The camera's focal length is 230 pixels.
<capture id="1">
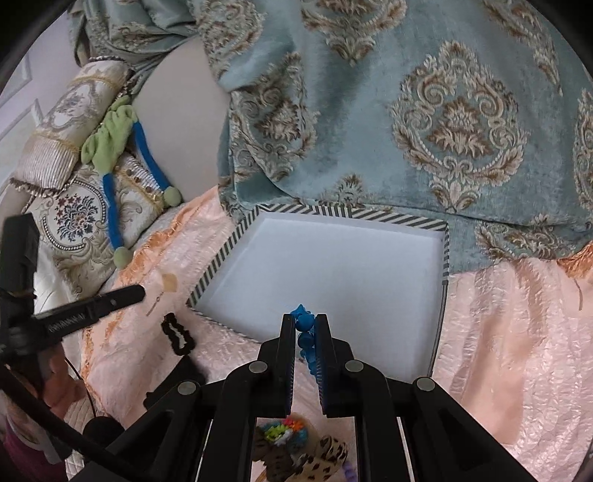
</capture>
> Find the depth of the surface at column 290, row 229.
39.3 centimetres
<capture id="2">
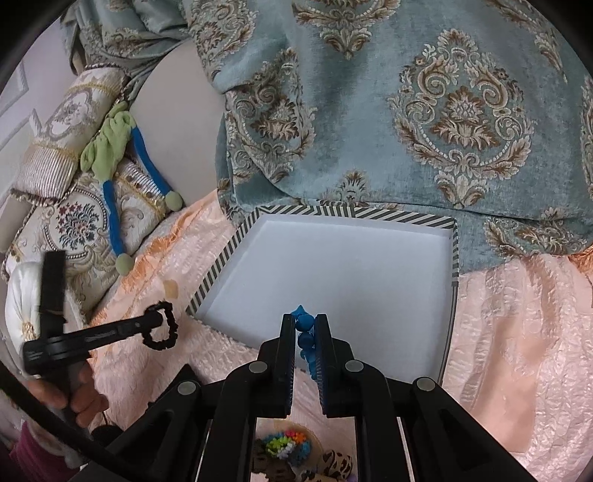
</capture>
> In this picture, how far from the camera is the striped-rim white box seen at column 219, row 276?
34.8 centimetres
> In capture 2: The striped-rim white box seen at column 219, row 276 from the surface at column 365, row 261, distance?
22.2 centimetres
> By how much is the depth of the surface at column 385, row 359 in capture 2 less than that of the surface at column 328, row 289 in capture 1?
9.4 centimetres
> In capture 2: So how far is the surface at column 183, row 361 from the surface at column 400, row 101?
47.5 centimetres
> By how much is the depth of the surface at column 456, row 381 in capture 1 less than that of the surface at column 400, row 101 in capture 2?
9.1 centimetres
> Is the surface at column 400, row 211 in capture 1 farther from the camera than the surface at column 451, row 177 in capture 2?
Yep
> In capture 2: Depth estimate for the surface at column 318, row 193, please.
39.1 centimetres
